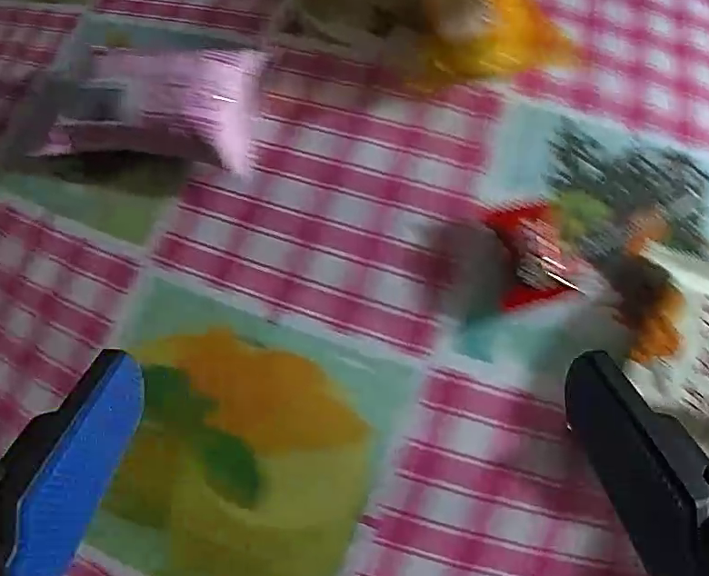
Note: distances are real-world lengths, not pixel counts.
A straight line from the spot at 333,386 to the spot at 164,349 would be 2.7in long.
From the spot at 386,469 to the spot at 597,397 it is 4.2in.
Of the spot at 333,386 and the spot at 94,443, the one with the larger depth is the spot at 333,386.
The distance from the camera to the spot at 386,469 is 7.5in.
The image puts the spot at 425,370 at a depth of 7.9in.
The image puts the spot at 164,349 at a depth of 8.3in.
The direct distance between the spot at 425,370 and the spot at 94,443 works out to 5.1in.
